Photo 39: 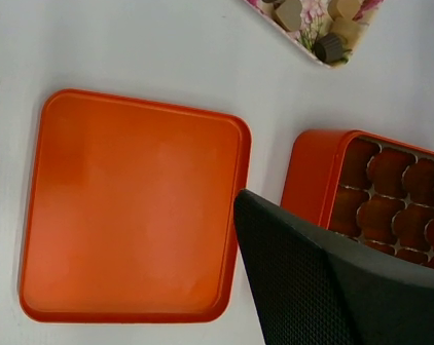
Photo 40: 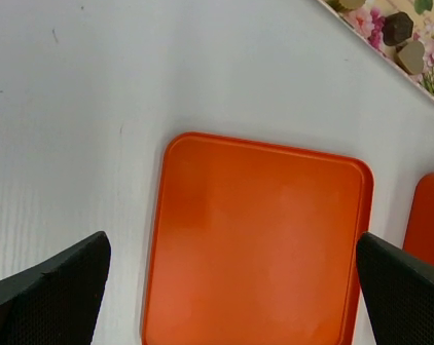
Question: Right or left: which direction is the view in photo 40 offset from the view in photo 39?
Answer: left

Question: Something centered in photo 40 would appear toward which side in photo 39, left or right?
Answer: left

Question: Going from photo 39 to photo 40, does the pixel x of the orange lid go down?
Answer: no

